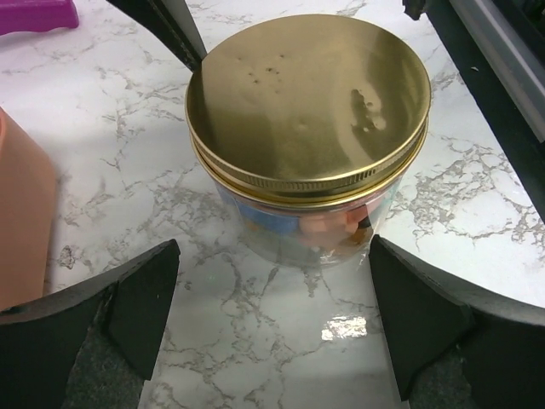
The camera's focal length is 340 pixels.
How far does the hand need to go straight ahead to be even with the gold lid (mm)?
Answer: 11 millimeters
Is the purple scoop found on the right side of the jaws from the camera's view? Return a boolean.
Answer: false
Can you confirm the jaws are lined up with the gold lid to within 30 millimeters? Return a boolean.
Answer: false
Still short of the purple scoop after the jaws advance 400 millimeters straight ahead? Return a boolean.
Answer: false
